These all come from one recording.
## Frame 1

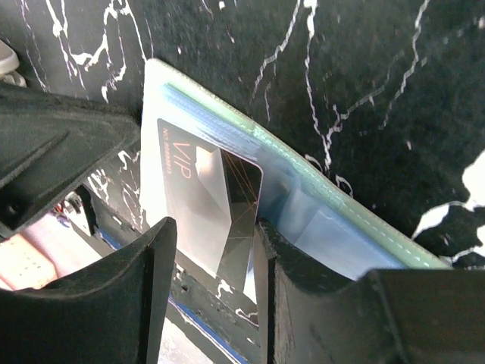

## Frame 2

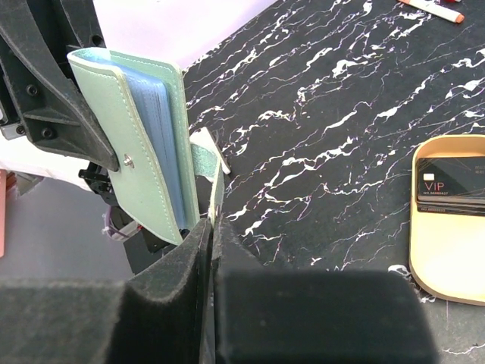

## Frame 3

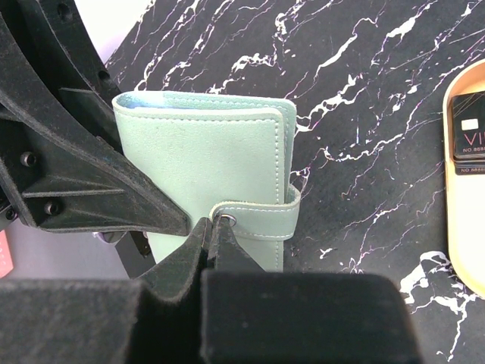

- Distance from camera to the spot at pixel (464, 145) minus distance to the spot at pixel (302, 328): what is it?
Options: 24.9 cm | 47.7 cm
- 24.9 cm
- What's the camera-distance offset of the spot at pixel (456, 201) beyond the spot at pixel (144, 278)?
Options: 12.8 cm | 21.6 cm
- 21.6 cm
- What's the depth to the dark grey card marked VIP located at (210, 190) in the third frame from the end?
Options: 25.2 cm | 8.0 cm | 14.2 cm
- 14.2 cm
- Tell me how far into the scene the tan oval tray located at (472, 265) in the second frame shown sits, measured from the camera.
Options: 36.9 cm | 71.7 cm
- 36.9 cm
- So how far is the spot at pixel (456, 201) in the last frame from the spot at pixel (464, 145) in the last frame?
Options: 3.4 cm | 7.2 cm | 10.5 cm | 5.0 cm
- 5.0 cm
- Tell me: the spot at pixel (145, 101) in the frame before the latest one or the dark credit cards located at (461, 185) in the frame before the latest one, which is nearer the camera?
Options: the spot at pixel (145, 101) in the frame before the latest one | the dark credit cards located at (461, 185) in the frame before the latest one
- the spot at pixel (145, 101) in the frame before the latest one
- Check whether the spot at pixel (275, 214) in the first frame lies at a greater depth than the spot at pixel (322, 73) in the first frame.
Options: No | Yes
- Yes
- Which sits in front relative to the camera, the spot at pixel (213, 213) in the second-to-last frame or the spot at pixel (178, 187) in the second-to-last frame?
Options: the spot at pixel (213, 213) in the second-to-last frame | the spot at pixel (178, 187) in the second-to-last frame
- the spot at pixel (213, 213) in the second-to-last frame
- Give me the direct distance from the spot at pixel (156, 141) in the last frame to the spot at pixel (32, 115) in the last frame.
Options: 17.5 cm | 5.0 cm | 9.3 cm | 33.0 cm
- 5.0 cm
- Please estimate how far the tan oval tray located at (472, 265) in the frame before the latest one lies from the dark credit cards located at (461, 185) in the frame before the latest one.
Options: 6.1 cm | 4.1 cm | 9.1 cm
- 9.1 cm
